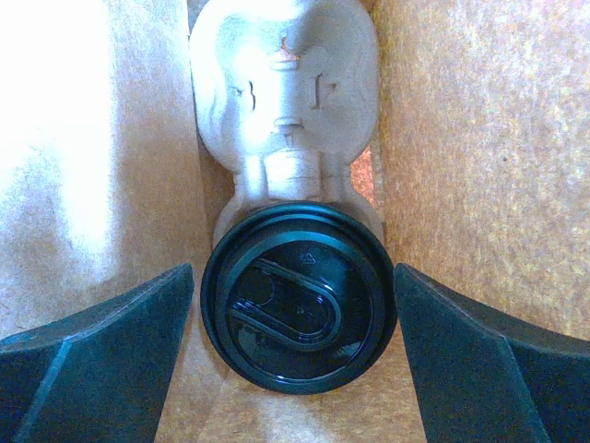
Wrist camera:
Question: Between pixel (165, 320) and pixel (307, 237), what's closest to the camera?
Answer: Pixel (165, 320).

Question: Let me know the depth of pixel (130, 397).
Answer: About 0.095 metres.

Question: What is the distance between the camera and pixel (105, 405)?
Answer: About 0.082 metres.

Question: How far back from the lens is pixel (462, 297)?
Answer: About 0.105 metres.

